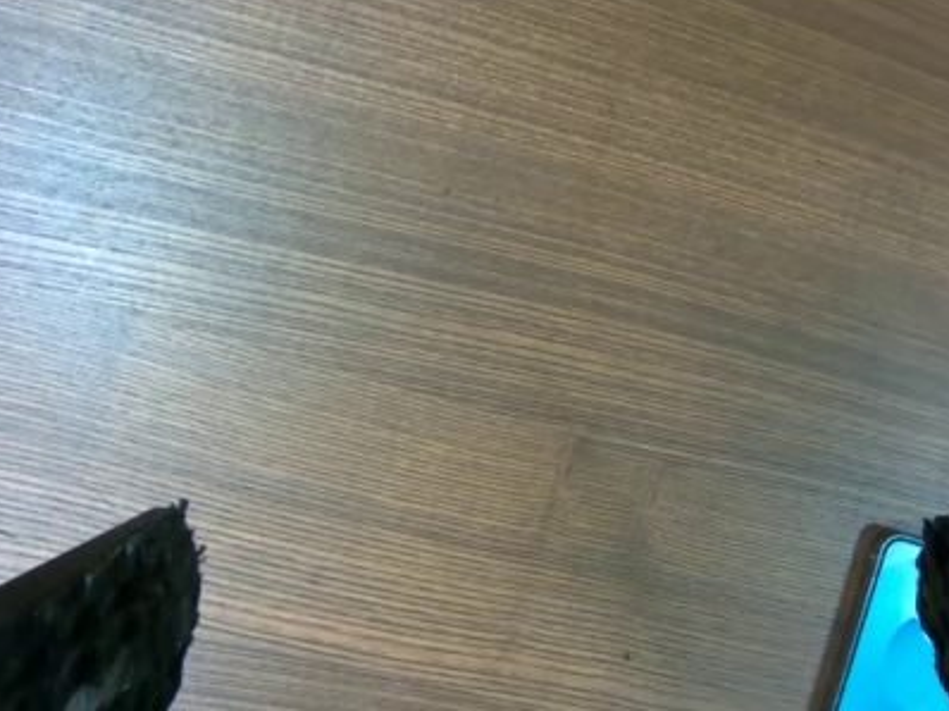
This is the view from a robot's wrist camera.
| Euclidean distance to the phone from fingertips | 28.2 cm. |
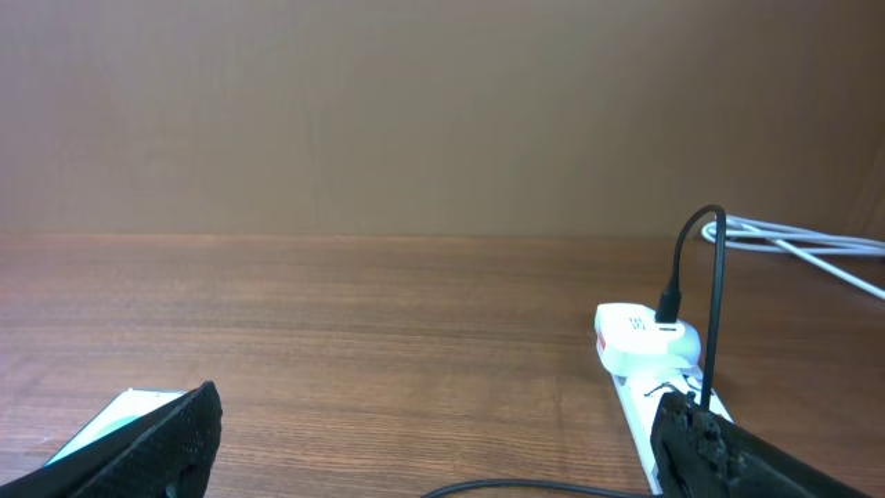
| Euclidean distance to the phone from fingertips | 36.2 cm. |
